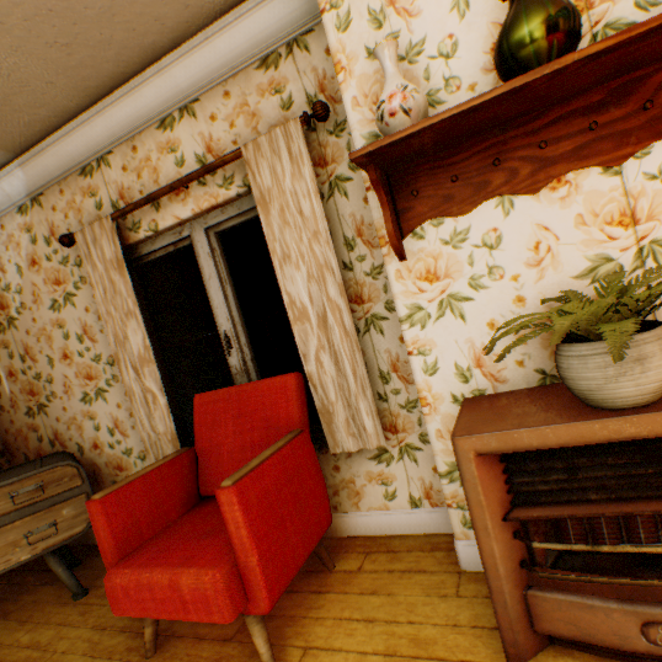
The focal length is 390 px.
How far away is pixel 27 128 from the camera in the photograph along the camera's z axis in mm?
2875

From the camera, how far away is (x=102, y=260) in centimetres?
295

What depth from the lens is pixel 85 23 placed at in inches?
86.2

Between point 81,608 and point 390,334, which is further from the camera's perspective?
point 81,608

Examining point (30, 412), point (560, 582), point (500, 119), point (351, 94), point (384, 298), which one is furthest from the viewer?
point (30, 412)

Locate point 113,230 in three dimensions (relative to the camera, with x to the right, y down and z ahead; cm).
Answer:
(-150, -68, 287)

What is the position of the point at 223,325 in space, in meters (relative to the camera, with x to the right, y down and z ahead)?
(-0.75, -0.03, 2.85)

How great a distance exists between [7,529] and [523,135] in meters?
3.70

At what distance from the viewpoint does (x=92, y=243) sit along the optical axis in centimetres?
297

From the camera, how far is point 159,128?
9.04 feet

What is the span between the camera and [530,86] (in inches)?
52.9

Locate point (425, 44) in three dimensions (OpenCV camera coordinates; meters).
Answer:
(0.41, -1.20, 1.73)

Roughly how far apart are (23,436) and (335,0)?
4.35 meters

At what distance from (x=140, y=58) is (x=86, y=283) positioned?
64.8 inches

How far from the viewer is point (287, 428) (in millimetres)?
2316

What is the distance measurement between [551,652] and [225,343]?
240 centimetres

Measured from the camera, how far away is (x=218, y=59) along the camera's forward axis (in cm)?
245

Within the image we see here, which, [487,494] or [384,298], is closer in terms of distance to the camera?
[487,494]

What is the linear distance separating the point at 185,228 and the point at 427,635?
2786 mm

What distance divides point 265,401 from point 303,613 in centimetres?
115

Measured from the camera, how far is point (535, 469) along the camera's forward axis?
4.37 feet

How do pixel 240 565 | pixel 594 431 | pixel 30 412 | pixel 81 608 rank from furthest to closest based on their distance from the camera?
1. pixel 30 412
2. pixel 81 608
3. pixel 240 565
4. pixel 594 431

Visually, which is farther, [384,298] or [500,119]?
[384,298]
